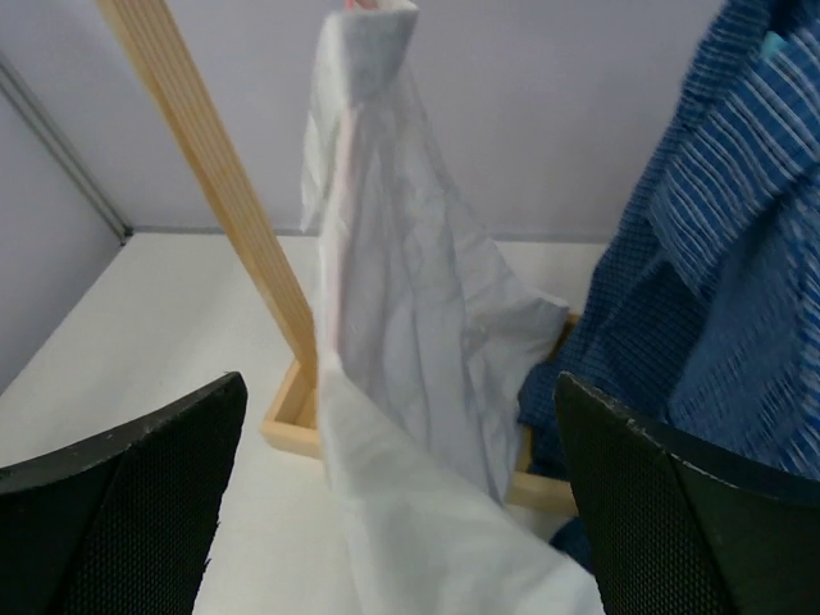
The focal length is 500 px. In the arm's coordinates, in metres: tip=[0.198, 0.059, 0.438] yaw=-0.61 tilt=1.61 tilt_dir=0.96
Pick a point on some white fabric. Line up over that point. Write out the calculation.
White fabric: pixel (393, 455)
Where the gripper would land: (434, 498)
Gap right in the picture ~ -0.015 m
Gap up in the picture ~ 0.013 m
Picture right, in the arm's axes = (cos(yaw), sin(yaw)) = (cos(-0.61), sin(-0.61)) = (0.820, -0.573)
Picture up, in the arm's axes = (-sin(yaw), cos(yaw)) = (0.573, 0.820)
Move = gap right * picture right + gap up * picture up = -0.015 * (0.820, -0.573) + 0.013 * (0.573, 0.820) = (-0.005, 0.019) m
Target = tip + move = (0.198, 0.059) + (-0.005, 0.019) = (0.193, 0.078) m
Length of the move = sqrt((-0.005)**2 + 0.019**2) = 0.01965 m
Lined up before the move (within 0.02 m)? 0.01965 < 0.02, so yes
